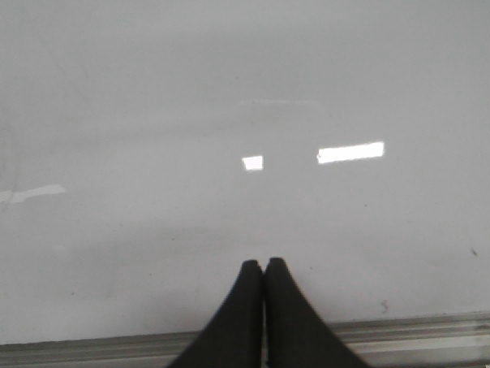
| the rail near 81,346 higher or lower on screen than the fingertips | lower |
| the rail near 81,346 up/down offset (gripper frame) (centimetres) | 5.4 down |
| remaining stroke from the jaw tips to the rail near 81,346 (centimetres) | 3.6 |
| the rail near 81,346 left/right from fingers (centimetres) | 7.6 left |
